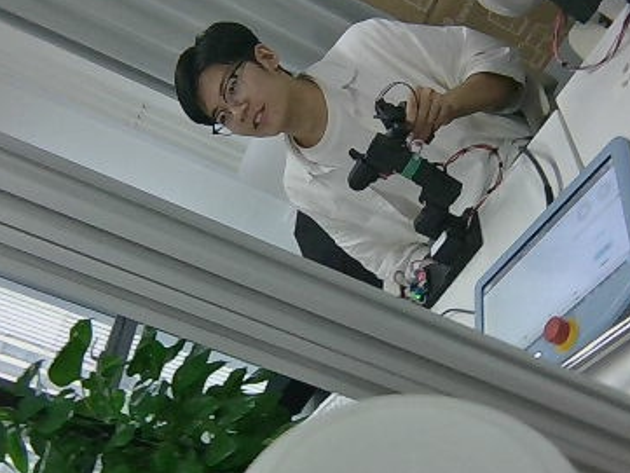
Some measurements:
which nearer point x=356, y=316 or point x=318, y=112: Point x=356, y=316
point x=451, y=248 camera range: 1.21 m
point x=409, y=170 depth estimate: 1.17 m
Euclidean point x=451, y=248–point x=412, y=102: 0.25 m
point x=330, y=164/point x=412, y=102 farther from lens: Point x=330, y=164
camera range to point x=491, y=205: 1.19 m
est. distance point x=491, y=205 to point x=356, y=316: 0.81 m
